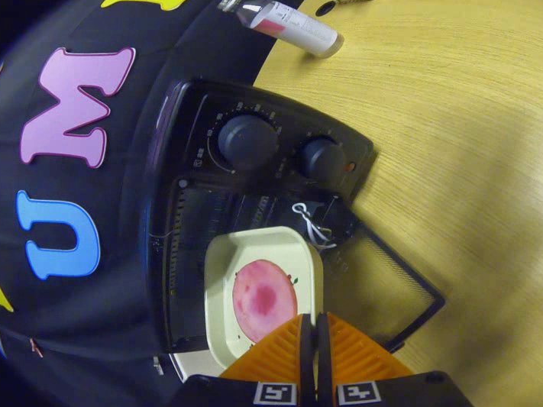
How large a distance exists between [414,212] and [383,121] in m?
0.114

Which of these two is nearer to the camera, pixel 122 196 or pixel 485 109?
pixel 485 109

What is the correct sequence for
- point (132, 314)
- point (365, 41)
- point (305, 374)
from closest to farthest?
1. point (305, 374)
2. point (365, 41)
3. point (132, 314)

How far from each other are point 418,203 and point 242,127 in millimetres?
167

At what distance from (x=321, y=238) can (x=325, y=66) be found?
29.4 cm

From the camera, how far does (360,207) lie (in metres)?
0.253

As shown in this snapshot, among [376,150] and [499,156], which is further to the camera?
[376,150]

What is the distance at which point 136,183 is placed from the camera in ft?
2.146

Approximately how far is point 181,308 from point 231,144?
0.203m

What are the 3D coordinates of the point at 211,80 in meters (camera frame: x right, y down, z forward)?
(-0.038, -0.082, 0.127)

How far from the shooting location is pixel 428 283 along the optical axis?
0.566 ft

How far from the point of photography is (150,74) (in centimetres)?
51.7

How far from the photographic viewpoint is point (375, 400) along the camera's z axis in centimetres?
4.6

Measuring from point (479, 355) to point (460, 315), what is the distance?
0.053 m

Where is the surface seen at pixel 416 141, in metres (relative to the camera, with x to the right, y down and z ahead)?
(0.132, -0.069, 0.199)

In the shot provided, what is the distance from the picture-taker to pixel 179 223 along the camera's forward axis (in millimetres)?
175

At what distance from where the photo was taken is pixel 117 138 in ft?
1.860

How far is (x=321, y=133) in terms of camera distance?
0.576ft

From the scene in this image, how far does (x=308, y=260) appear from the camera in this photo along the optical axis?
0.478ft

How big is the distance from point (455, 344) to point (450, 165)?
0.188 meters

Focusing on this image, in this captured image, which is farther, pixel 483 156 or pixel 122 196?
pixel 122 196

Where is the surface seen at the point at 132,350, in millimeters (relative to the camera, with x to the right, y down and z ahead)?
(-551, 596, 658)

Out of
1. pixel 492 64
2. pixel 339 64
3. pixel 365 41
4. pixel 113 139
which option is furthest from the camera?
pixel 113 139
